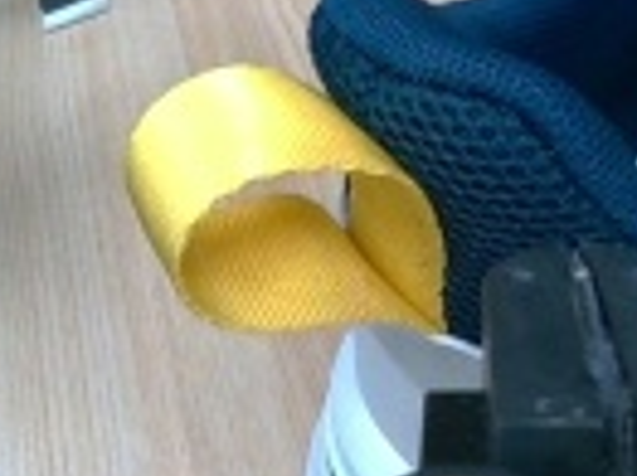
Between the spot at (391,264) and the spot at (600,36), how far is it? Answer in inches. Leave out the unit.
2.2
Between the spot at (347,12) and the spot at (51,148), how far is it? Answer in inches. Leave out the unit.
7.5
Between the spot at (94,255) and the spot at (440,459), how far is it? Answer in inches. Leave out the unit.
7.3
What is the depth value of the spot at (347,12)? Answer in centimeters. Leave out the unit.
11.0
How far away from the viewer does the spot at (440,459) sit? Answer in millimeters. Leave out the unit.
83
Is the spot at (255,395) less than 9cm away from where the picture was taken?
no
